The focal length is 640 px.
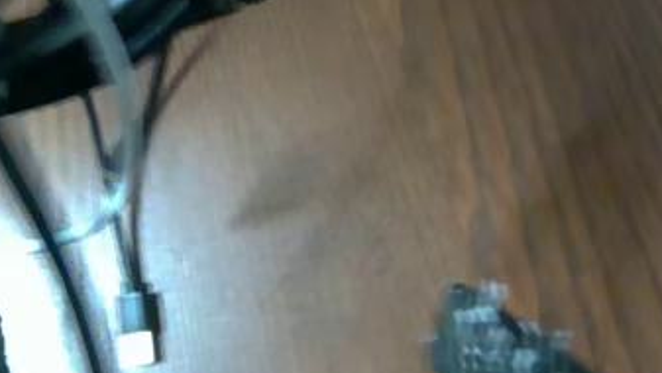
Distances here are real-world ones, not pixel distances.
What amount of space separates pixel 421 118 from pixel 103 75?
212 millimetres

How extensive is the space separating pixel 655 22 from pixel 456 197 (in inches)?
4.64

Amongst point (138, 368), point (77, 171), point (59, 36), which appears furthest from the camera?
point (77, 171)

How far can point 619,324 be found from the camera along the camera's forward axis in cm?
27.4

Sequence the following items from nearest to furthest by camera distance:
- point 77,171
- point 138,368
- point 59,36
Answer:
point 59,36, point 138,368, point 77,171

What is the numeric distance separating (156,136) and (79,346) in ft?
0.332

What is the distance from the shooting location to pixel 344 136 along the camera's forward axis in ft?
0.963

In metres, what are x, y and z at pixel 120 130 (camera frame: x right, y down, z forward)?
(-0.101, -0.027, 0.296)

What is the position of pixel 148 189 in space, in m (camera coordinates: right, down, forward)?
(-0.085, 0.002, 0.290)

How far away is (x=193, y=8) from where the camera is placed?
0.098m

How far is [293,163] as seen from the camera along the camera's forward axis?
0.291 m

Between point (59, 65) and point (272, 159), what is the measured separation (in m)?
0.199

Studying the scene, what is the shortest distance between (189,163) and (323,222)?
0.220 feet

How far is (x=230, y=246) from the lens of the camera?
0.929 feet

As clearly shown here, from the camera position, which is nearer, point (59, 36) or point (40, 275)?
point (59, 36)

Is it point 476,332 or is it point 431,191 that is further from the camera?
point 431,191

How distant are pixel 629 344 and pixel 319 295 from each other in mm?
117

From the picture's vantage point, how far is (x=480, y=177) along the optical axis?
0.288 metres

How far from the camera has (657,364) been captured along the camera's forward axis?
271 millimetres

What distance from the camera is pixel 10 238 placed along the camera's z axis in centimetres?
28.5

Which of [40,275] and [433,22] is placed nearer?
[40,275]

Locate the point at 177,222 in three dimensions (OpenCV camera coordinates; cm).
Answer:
(-7.0, 1.7, 28.6)

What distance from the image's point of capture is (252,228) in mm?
285
